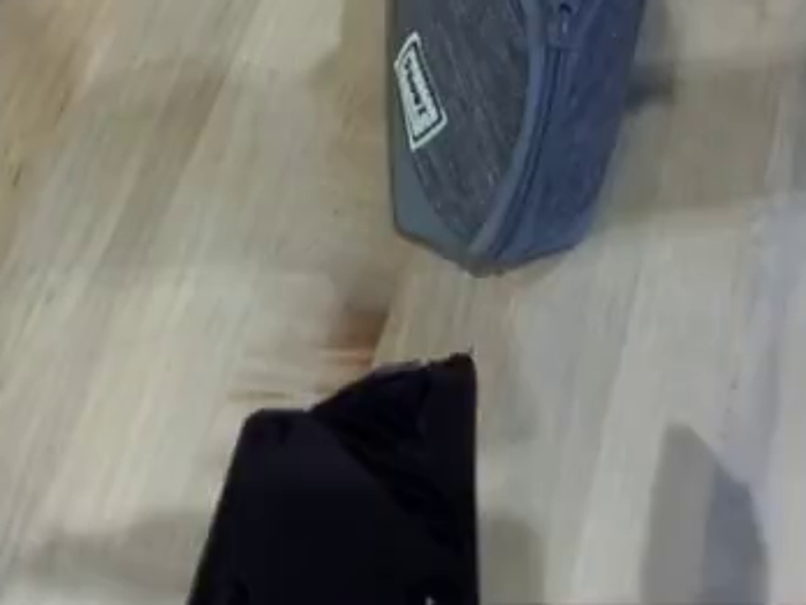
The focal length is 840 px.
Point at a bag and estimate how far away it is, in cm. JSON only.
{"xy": [499, 98], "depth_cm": 27.0}
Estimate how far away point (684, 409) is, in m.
0.330
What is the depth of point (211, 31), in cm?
34.3
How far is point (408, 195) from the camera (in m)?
0.314
